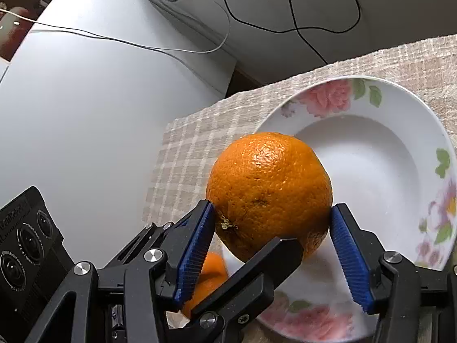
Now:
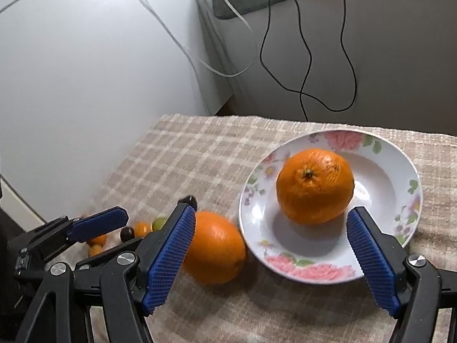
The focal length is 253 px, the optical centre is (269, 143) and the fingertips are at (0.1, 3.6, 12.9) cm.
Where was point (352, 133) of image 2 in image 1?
[335, 83]
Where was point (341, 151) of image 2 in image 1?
[328, 117]
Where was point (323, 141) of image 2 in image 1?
[301, 110]
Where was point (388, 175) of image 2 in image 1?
[401, 141]
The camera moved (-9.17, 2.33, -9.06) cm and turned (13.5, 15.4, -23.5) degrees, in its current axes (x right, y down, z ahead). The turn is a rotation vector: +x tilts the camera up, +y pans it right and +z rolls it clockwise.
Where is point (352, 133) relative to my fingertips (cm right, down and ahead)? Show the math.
Match in image 1: (335, 83)
Lens distortion: small
Without the rotation = (335, 83) rotated by (-13.5, -15.4, 23.5) degrees = (272, 159)
Shift in x = 272 - 352 = -80 px
Pixels from centre = 272 - 269 = 3 px
Depth = (focal length * move right - pixels from centre * move ahead) / shift = (253 * (-9.17) - 3 * (-9.06)) / (-80) = (-2320.01 - (-27.18)) / (-80) = -2292.83 / (-80) = 28.7 cm
Right of the camera ≈ 9.9 cm
Down from the camera ≈ -1.2 cm
Offset = (right, down, depth) - fingertips = (9.9, -1.2, 28.7) - (0.1, 3.6, 12.9) = (9.8, -4.8, 15.8) cm
Between the fingers? no
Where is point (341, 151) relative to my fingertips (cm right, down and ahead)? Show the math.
Match in image 1: (328, 117)
Lens distortion: small
Without the rotation = (328, 117) rotated by (-13.5, -15.4, 23.5) degrees = (254, 187)
Shift in x = 254 - 341 = -87 px
Pixels from centre = 254 - 269 = -15 px
Depth = (focal length * move right - pixels from centre * move ahead) / shift = (253 * (-9.17) - (-15) * (-9.06)) / (-87) = (-2320.01 - 135.9) / (-87) = -2455.91 / (-87) = 28.2 cm
Right of the camera ≈ 8.3 cm
Down from the camera ≈ 1.0 cm
Offset = (right, down, depth) - fingertips = (8.3, 1.0, 28.2) - (0.1, 3.6, 12.9) = (8.2, -2.6, 15.3) cm
Between the fingers? no
